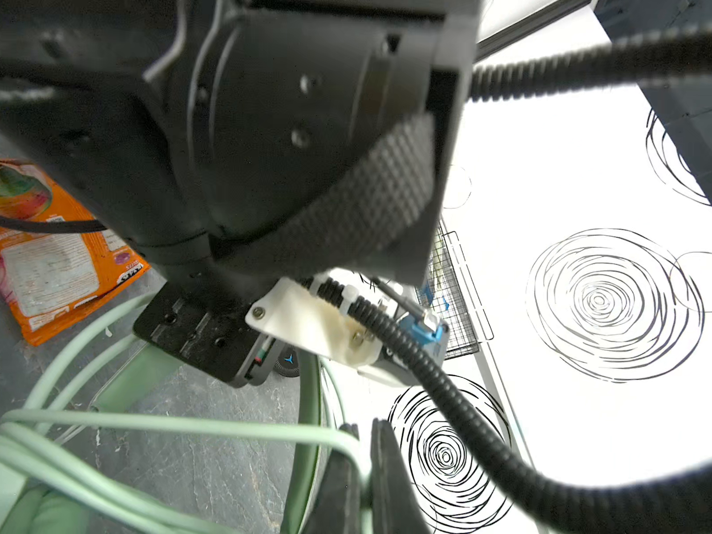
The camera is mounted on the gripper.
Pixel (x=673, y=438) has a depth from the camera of 0.583 m.
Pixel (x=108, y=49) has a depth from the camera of 0.063 m.
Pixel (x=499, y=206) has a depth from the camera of 0.764 m.
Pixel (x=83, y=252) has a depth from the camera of 0.292 m.
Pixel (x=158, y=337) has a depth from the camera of 0.151 m.
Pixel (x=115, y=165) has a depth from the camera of 0.078 m.
